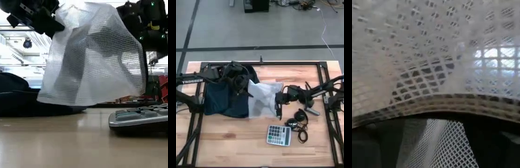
the spot at (482, 141) distance from lens (cm): 7.9
depth reading for the spot at (366, 129) (cm): 6.4
depth of the spot at (368, 132) (cm): 6.1
the spot at (489, 151) camera range (cm): 7.3
camera-to-spot at (355, 133) distance (cm): 6.1
measured depth of the spot at (484, 141) (cm): 7.7
range to the spot at (499, 139) (cm): 6.6
point-to-point distance the spot at (482, 141)–the spot at (368, 132) (cm): 5.6
